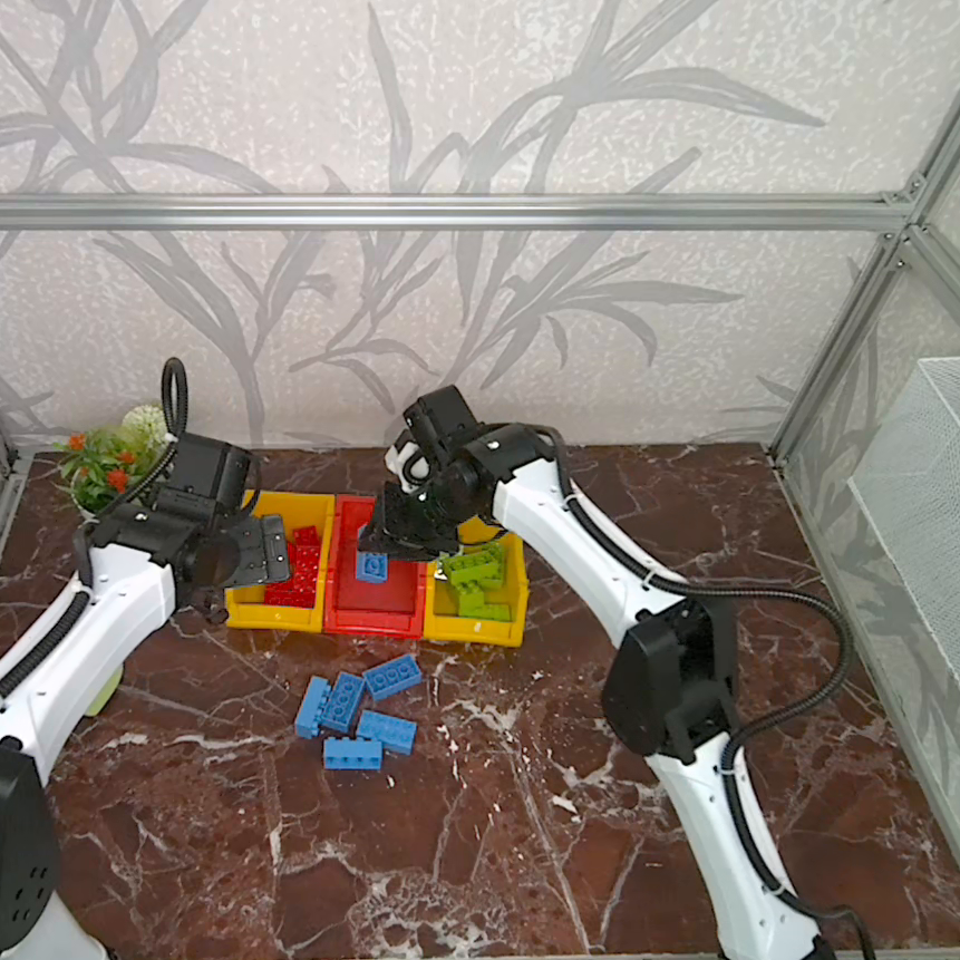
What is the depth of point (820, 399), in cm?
116.2
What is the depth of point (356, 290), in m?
1.071
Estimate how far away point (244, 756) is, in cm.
92.8
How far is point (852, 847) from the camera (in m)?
0.869
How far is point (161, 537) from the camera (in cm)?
60.7
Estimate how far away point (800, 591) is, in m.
1.075
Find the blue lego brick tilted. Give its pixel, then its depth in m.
(337, 709), 0.944 m
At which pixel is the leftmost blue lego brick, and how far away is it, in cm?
(317, 687), 95.2 cm
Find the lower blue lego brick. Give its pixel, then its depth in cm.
(352, 753), 90.6 cm
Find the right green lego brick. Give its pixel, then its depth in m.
(476, 604), 1.028 m
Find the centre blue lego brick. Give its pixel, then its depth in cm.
(397, 734), 93.2 cm
